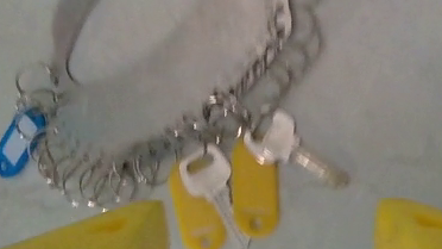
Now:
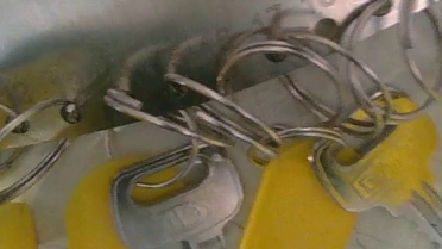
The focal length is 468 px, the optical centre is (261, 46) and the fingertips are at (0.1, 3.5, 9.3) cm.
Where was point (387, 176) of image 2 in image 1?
[278, 144]
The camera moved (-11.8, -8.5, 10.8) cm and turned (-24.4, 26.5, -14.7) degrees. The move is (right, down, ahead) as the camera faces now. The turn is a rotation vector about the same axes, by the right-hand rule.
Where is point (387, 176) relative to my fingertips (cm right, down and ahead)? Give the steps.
Match in image 1: (278, 144)
Lens distortion: small
With the camera's turn undone = (278, 144) rotated by (24.4, -26.5, 14.7) degrees = (46, -90)
Parallax in x = 46 − 387 = -341 px
Pixels from centre = 46 − 261 = -215 px
Depth = (focal length × move right − pixels from centre × move ahead) / parallax = (468 × (-11.8) − (-215) × 10.8) / (-341) = (-5522.4 − (-2322)) / (-341) = -3200.4 / (-341) = 9.4 cm
Right of the camera = (x − centre x) × depth / focal length = (387 − 261) × 9.4 / 468 = 2.5 cm
Down from the camera = (y − centre y) × depth / focal length = (176 − 46) × 9.4 / 468 = 2.6 cm
From the fingertips = (right, down, depth) − fingertips = (2.5, 2.6, 9.4) − (0.1, 3.5, 9.3) = (2.4, -0.9, 0.1) cm
Between the fingers? maybe
